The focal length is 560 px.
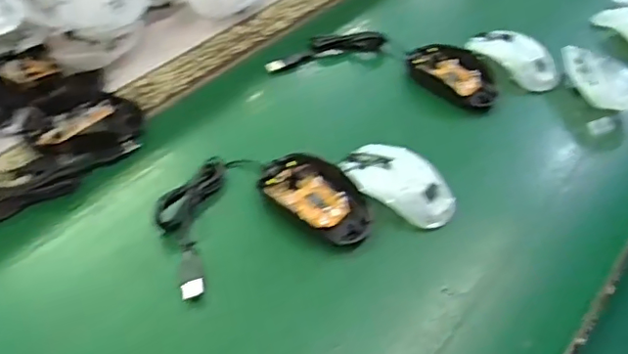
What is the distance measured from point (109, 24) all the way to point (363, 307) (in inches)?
13.53

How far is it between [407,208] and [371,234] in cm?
3.7

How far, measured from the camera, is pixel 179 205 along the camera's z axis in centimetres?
44.5

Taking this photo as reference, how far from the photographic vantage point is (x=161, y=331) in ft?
1.36

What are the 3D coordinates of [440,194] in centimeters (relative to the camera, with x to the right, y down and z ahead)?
(10.8, 1.5, 47.7)

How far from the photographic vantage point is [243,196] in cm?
47.4

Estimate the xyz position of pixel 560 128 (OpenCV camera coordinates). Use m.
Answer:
(0.250, -0.049, 0.567)

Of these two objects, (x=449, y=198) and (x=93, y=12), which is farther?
(x=93, y=12)

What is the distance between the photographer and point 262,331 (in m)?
0.42

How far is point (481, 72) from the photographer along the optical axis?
0.60m

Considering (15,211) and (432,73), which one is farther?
(432,73)

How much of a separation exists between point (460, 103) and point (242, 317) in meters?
0.32

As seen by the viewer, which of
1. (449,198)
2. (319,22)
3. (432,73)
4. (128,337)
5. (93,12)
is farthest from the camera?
(319,22)

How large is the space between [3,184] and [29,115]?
76 mm

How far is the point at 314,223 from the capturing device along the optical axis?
0.46 metres

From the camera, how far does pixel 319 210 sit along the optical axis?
46.3 cm

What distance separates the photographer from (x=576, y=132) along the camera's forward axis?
56.6 centimetres

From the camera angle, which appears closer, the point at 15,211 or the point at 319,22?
the point at 15,211

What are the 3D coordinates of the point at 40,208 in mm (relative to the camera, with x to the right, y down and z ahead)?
(-221, 26, 451)

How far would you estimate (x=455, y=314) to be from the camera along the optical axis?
42.2 cm

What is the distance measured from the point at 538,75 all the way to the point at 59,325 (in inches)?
20.22

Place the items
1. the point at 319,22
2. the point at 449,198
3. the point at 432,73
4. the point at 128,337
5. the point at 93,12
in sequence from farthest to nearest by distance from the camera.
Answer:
the point at 319,22 → the point at 432,73 → the point at 93,12 → the point at 449,198 → the point at 128,337
